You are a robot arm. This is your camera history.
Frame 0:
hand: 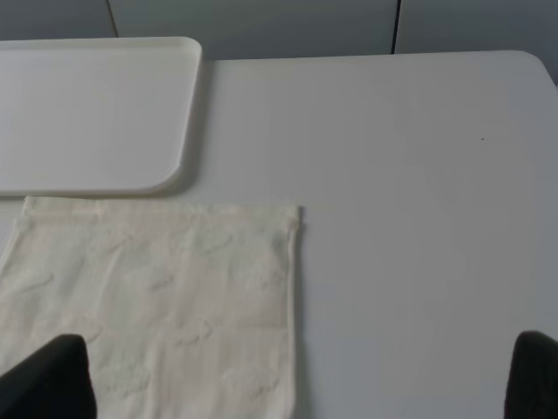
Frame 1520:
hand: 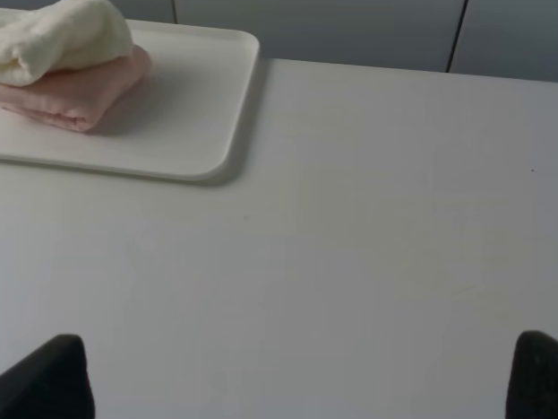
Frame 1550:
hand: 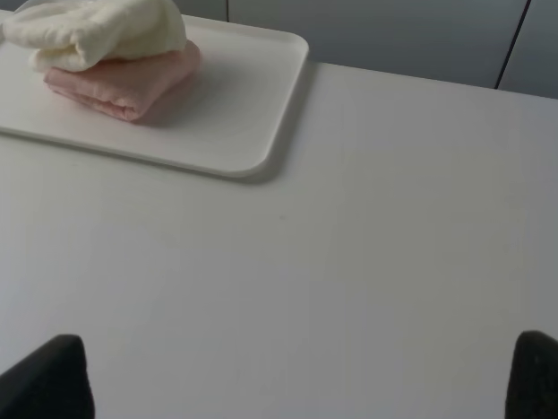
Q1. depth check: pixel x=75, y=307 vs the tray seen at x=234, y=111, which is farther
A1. tray seen at x=234, y=111

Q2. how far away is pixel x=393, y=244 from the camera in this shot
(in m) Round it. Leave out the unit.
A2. 0.47

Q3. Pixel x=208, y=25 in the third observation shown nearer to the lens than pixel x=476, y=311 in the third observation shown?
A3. No

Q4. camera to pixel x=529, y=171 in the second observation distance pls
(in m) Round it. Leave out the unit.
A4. 0.53

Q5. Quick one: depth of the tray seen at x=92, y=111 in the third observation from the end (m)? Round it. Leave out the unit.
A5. 0.59

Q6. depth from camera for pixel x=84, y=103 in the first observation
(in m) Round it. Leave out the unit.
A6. 0.60

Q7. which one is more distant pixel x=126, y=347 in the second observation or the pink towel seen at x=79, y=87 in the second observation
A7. pink towel seen at x=79, y=87 in the second observation

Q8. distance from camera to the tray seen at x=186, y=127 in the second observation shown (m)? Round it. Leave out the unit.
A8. 0.56

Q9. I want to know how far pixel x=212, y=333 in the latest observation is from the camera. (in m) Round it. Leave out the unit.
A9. 0.41

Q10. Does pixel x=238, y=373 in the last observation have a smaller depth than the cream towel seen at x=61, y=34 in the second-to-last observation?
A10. Yes

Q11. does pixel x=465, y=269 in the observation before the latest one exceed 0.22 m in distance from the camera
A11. Yes

